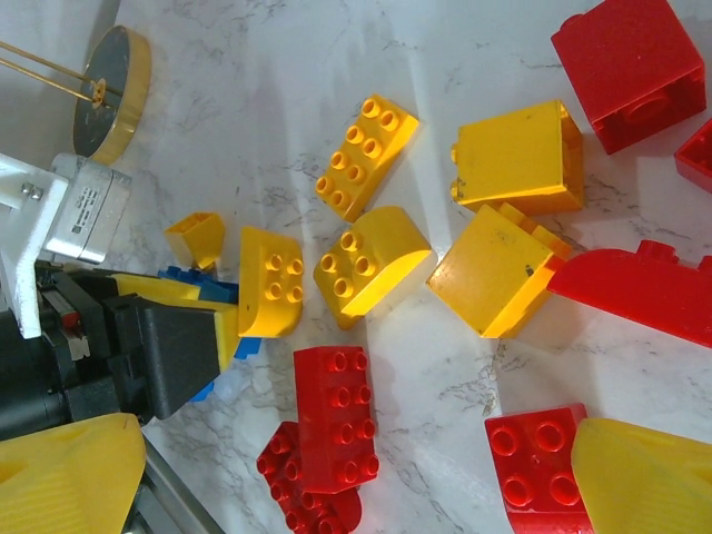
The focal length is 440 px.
Query: If something were placed exactly halfway between the eight-stud yellow brick @ (382, 130) and the red lego @ (634, 66), would it appear to the left of the eight-stud yellow brick @ (382, 130)?
Result: no
Query: From the camera's view, which side of the red lego @ (634, 66), left or right, is farther from the gripper?
Result: right
Query: If the arm drove the camera straight at either of the red lego @ (634, 66) or the eight-stud yellow brick @ (382, 130) at the same speed, which would leave less time to stop before impact?
Result: the red lego
